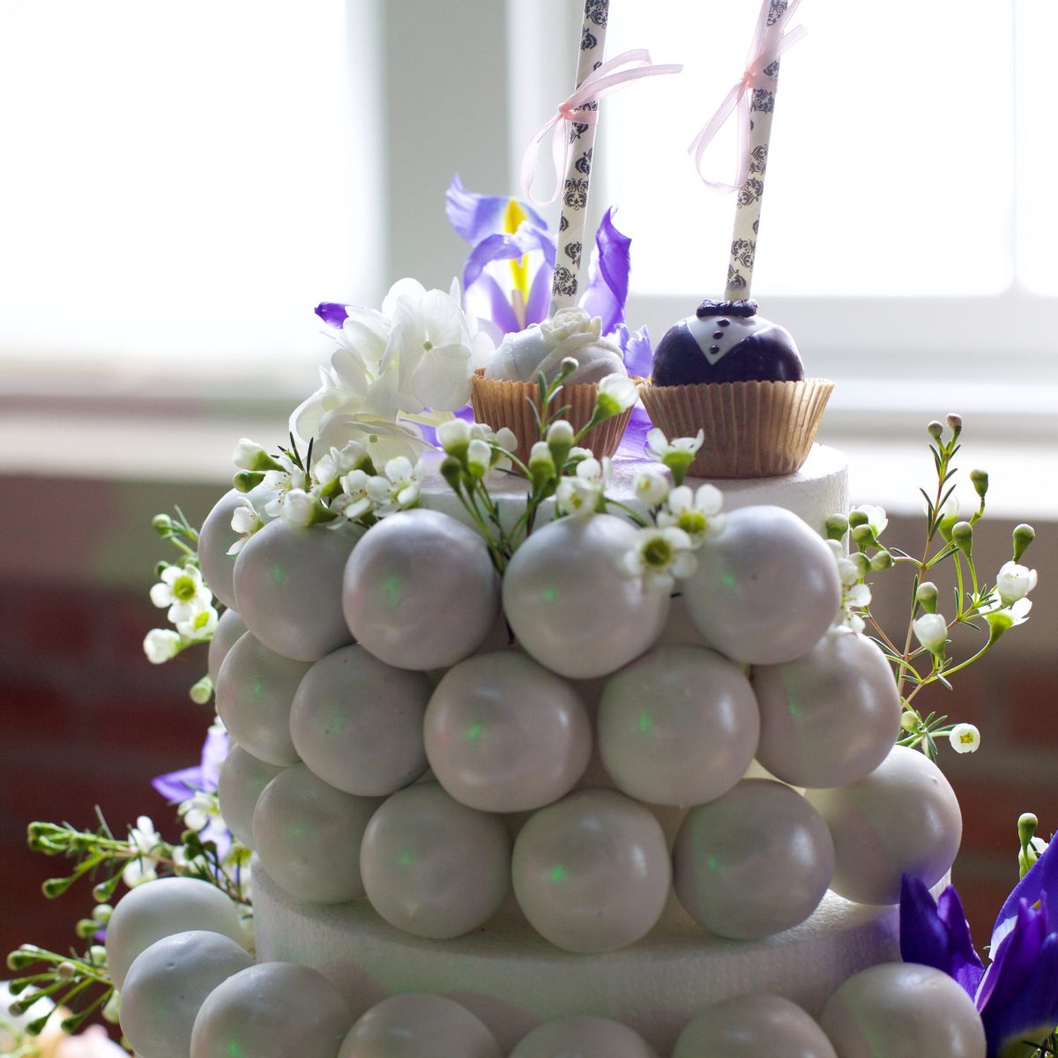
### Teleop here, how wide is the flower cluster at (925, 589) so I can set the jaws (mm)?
Close to 52mm.

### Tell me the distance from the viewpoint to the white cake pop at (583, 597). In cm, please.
Roughly 46.6cm from the viewpoint.

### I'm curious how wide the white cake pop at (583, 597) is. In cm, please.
It measures about 3.6cm.

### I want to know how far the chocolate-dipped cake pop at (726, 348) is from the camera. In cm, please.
It's about 52.0cm away.

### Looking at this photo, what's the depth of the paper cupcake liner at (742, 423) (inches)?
Its depth is about 20.4in.

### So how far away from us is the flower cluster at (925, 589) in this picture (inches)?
Somewhere near 21.7in.

